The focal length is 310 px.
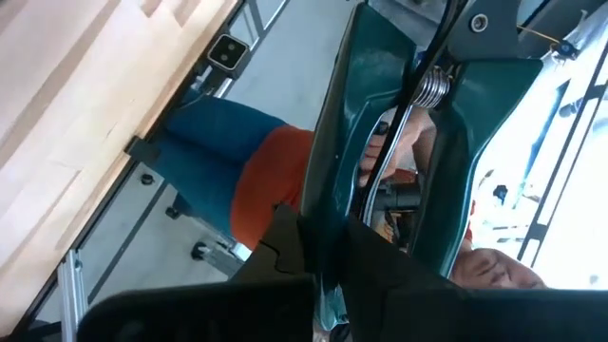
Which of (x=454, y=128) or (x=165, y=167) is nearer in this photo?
(x=454, y=128)

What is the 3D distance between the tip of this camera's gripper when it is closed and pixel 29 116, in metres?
0.292

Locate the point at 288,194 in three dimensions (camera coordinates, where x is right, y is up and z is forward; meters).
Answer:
(-0.038, -0.043, 0.661)

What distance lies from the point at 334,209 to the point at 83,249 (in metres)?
0.428

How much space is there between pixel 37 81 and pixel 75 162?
0.318 ft

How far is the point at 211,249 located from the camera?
245.6 centimetres

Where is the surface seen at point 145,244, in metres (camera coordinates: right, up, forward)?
(-1.096, -0.483, 2.094)

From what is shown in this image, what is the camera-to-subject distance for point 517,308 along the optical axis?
1.36 inches

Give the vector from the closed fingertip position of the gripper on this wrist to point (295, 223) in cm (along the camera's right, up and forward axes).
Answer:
(-1.3, 0.5, -2.3)

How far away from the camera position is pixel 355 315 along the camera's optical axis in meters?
0.080

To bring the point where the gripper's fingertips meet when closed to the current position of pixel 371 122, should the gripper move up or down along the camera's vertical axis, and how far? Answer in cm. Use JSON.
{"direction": "up", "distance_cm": 3.4}

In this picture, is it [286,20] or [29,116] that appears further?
[286,20]

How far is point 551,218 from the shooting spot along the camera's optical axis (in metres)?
2.201

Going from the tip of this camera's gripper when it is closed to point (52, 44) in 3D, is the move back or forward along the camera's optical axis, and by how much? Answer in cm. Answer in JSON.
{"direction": "forward", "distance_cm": 13.7}

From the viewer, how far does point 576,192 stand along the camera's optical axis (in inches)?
85.65

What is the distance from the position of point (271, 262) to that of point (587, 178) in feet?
9.535

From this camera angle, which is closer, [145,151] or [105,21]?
[105,21]

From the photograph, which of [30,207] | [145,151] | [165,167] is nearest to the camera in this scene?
[30,207]

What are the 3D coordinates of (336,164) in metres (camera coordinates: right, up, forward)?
(0.008, 0.003, 0.085)

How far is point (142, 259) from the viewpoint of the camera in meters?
2.125

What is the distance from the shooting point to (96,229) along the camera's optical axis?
393mm

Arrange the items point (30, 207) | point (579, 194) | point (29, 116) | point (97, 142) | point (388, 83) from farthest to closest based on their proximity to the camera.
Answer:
1. point (579, 194)
2. point (97, 142)
3. point (30, 207)
4. point (29, 116)
5. point (388, 83)

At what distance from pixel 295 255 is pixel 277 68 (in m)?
2.806

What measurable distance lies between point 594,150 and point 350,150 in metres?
2.940

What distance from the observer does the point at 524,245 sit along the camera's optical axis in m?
2.261

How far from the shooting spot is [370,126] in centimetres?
8.8

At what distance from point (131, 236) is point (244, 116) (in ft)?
5.242
